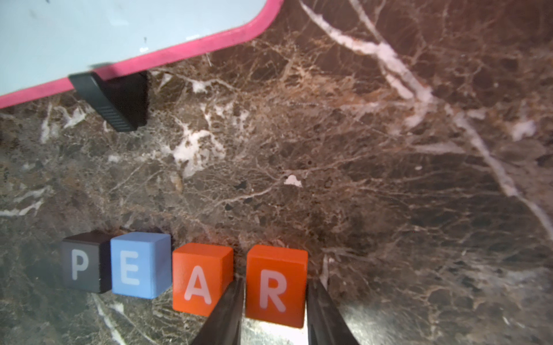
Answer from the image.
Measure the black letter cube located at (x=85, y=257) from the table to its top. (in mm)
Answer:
about 15 millimeters
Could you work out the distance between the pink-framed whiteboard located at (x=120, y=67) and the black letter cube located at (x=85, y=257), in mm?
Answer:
about 105 millimeters
